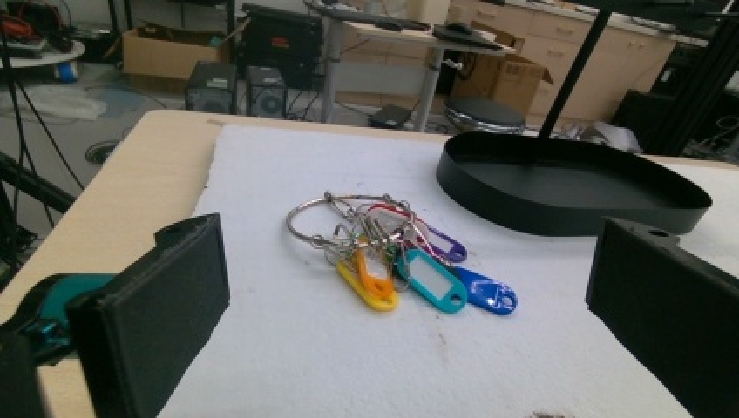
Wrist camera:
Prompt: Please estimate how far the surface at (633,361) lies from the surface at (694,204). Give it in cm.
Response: 28.8 cm.

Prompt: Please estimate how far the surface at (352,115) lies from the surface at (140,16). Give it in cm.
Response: 169.6 cm.

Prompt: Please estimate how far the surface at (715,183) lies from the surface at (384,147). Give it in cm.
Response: 48.9 cm.

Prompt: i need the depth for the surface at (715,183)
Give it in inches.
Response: 21.0 in.

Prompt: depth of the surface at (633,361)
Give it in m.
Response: 0.216 m.

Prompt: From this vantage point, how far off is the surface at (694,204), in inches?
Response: 15.9 in.

